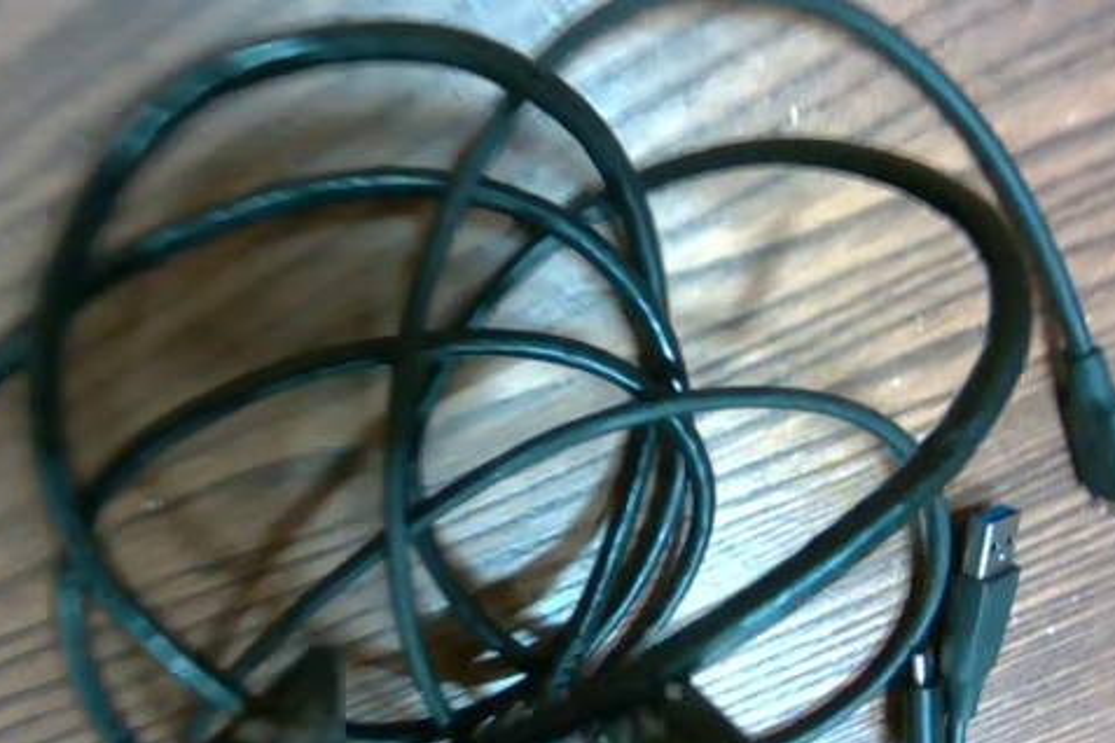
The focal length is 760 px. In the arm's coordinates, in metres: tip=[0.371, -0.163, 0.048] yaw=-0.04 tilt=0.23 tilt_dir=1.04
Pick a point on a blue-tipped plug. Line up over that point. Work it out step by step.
Blue-tipped plug: pixel (987, 550)
Spot straight below the gripper: (461, 520)
Offset right in the picture ≈ 0.109 m
Offset up in the picture ≈ -0.008 m
Picture right, in the arm's axes = (cos(yaw), sin(yaw)) = (cos(-0.04), sin(-0.04)) = (0.999, -0.040)
Picture up, in the arm's axes = (-sin(yaw), cos(yaw)) = (0.040, 0.999)
Move = offset right × picture right + offset up × picture up = 0.109 × (0.999, -0.040) + (-0.008) × (0.040, 0.999) = (0.109, -0.012) m
New position = tip + move = (0.371, -0.163) + (0.109, -0.012) = (0.480, -0.175) m
Length of the move = √(0.109² + (-0.012)²) = 0.110 m
Lined up to begin with (within 0.02 m)? 0.110 ≥ 0.02, so no
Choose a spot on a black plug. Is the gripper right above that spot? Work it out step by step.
Black plug: pixel (1104, 433)
Spot straight below the gripper: (461, 520)
Offset right in the picture ≈ 0.130 m
Offset up in the picture ≈ 0.017 m
Picture right, in the arm's axes = (cos(yaw), sin(yaw)) = (cos(-0.04), sin(-0.04)) = (0.999, -0.040)
Picture up, in the arm's axes = (-sin(yaw), cos(yaw)) = (0.040, 0.999)
Move = offset right × picture right + offset up × picture up = 0.130 × (0.999, -0.040) + 0.017 × (0.040, 0.999) = (0.131, 0.012) m
New position = tip + move = (0.371, -0.163) + (0.131, 0.012) = (0.502, -0.151) m
Length of the move = √(0.131² + 0.012²) = 0.132 m
Lined up (within 0.02 m)? 0.132 ≥ 0.02, so no
